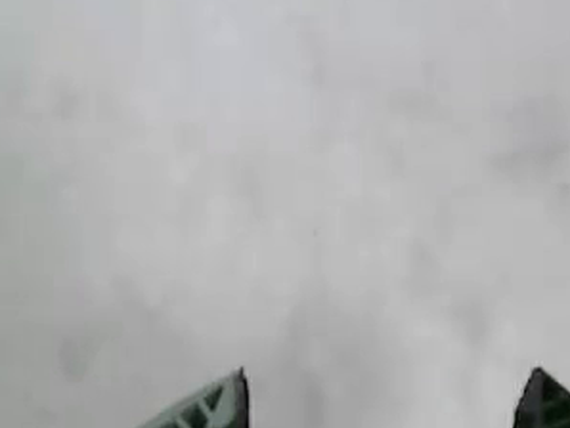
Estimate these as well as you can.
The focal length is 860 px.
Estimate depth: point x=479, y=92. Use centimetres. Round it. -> About 18 centimetres.
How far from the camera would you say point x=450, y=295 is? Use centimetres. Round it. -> 16 centimetres or so.
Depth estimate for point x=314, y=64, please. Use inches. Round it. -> Point x=314, y=64 sits about 7 inches away.
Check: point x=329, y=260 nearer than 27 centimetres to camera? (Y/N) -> Y.
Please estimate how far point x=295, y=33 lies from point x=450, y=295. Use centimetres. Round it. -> That's roughly 7 centimetres.
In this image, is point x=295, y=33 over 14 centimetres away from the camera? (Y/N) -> Y.
